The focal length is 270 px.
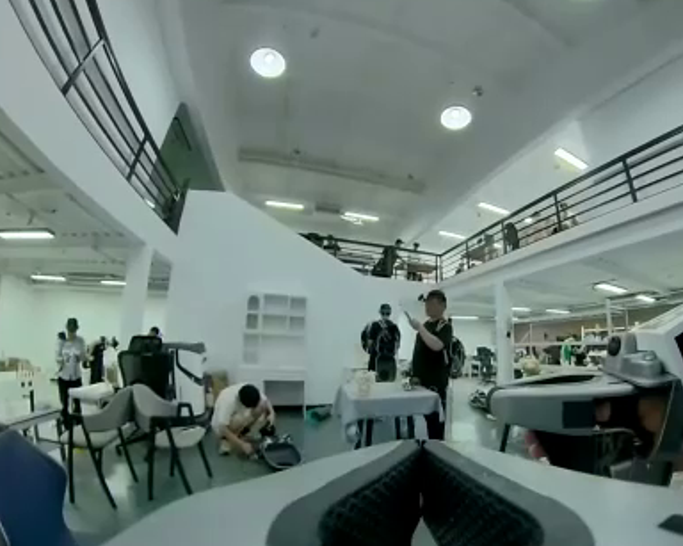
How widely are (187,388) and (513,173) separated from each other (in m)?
9.447

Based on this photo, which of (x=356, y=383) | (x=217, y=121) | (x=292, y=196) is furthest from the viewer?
(x=292, y=196)

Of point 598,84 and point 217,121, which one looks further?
point 217,121

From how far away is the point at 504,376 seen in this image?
15.690ft

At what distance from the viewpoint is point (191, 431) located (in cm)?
205.8

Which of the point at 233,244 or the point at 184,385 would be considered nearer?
the point at 184,385

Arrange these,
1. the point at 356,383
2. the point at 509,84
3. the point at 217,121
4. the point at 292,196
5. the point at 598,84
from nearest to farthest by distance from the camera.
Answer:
the point at 356,383 < the point at 598,84 < the point at 509,84 < the point at 217,121 < the point at 292,196

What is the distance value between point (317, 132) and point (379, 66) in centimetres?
268.5

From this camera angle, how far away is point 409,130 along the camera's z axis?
677.9 cm

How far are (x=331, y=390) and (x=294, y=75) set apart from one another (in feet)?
22.320

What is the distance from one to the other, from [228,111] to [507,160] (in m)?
7.586

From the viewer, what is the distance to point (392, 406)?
2.094m

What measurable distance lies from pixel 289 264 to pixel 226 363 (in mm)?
2209

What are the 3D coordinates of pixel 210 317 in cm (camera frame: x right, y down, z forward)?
(-246.7, 77.0, 503.4)

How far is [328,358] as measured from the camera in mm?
5191

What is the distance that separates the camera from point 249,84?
19.457 ft

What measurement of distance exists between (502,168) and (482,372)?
6.783 meters

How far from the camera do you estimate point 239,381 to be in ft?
15.222

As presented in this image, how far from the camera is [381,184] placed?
9040 millimetres

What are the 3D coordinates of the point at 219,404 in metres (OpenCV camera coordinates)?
(-1.526, 1.499, 3.016)

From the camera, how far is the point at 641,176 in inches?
98.24

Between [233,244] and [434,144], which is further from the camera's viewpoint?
[434,144]

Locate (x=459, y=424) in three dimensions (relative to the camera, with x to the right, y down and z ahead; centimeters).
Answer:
(188.9, 256.6, 374.9)
